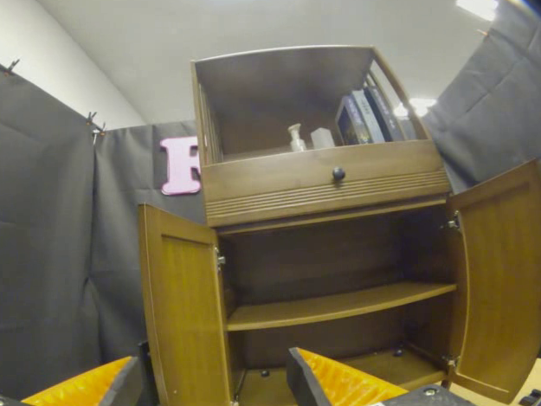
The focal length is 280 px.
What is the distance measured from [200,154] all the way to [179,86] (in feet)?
8.797

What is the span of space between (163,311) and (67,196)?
1046 millimetres

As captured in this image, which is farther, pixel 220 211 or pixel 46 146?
pixel 46 146

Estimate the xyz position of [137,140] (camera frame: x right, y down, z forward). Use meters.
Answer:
(-0.689, -0.392, 1.316)

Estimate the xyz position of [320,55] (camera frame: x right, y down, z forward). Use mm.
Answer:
(200, -562, 814)

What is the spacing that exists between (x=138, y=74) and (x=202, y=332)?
3.116 m

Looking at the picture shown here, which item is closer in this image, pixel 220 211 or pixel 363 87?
pixel 220 211

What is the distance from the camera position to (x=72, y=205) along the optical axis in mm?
998

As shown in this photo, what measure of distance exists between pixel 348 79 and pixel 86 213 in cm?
129.6

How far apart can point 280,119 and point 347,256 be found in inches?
25.46

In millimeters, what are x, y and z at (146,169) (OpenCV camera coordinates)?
(-604, -200, 1264)

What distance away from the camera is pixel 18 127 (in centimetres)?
72.9

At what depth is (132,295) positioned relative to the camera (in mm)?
1034

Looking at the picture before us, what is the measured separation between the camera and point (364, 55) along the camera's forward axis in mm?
802

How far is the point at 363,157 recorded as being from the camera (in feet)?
2.046

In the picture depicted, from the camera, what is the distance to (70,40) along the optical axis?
1682 millimetres

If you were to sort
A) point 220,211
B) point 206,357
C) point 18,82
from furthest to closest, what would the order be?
point 18,82 > point 220,211 > point 206,357

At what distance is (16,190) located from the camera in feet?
2.256

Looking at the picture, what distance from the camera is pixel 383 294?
2.124 ft

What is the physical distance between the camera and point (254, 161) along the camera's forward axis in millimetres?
627

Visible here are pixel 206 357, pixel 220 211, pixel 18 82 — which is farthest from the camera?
pixel 18 82

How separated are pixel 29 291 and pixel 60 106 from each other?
1.046m
